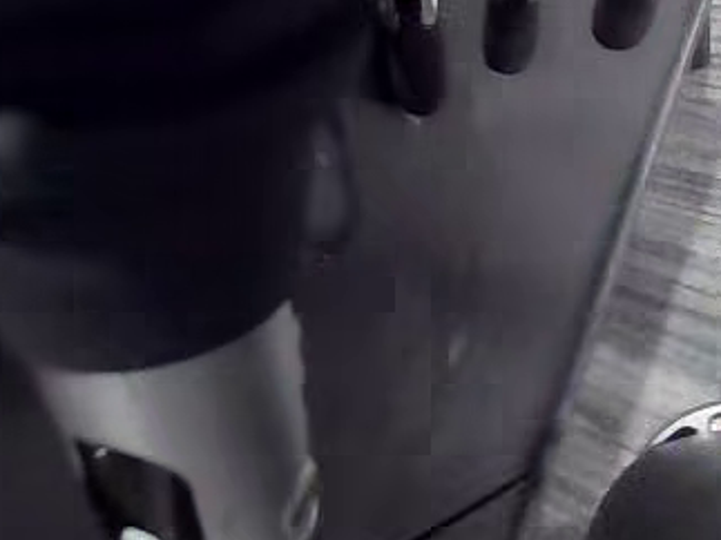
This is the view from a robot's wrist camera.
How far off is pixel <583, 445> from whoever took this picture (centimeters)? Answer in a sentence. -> Pixel <583, 445> has a depth from the camera of 61.4 cm.
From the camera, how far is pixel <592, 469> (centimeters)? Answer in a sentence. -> From the viewpoint of this photo, pixel <592, 469> is 60.9 cm away.
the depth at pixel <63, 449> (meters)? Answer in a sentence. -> From the lens, pixel <63, 449> is about 0.102 m away.
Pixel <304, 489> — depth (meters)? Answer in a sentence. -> Relative to the camera, pixel <304, 489> sits at a depth of 0.075 m.
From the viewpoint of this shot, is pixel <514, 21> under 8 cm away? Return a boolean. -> False
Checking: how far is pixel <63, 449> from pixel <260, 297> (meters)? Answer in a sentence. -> Pixel <260, 297> lies at a distance from pixel <63, 449> of about 0.060 m.
